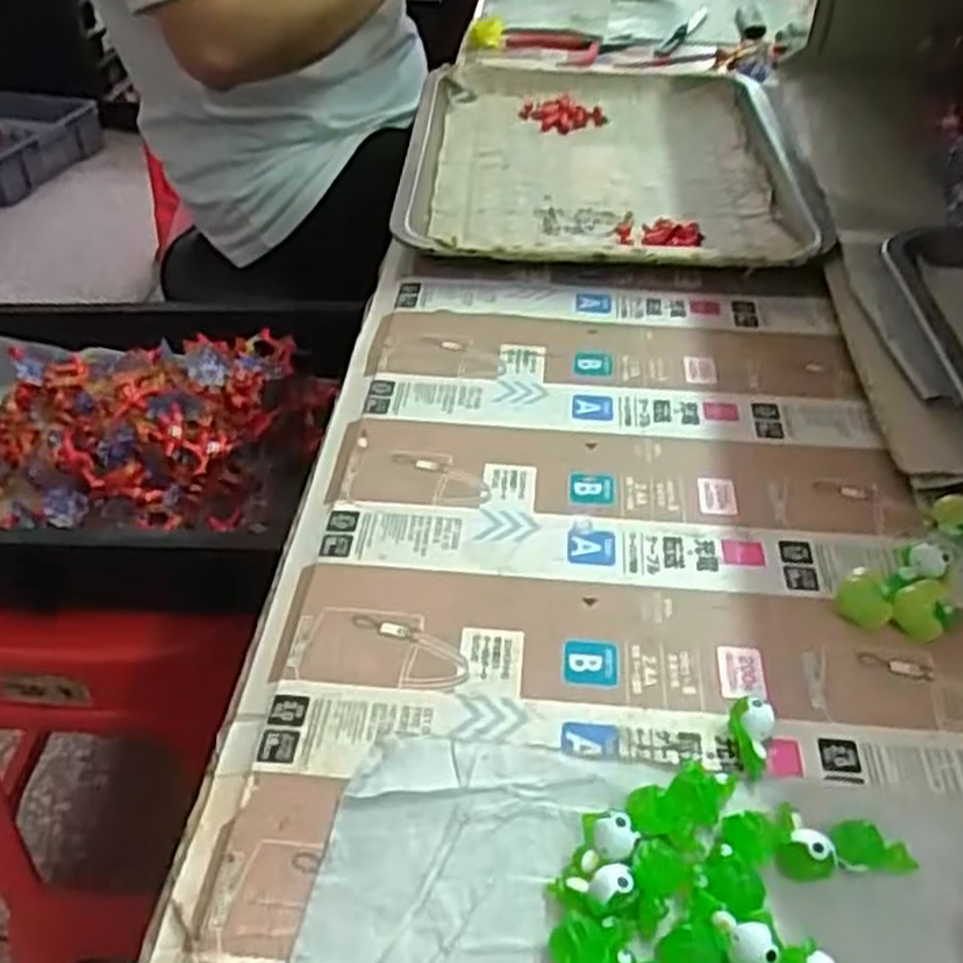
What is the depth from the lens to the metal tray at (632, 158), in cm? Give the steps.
Opposite edges: (396, 194), (819, 224)
True size parallel to the image plane ~ 29.0 cm
Apparent size = sqrt((819 - 396)**2 + (224 - 194)**2) = 424 px
Focal length ~ 940 px
Distance = focal length * true size / apparent size = 940 * 29.0 / 424 = 64.3 cm
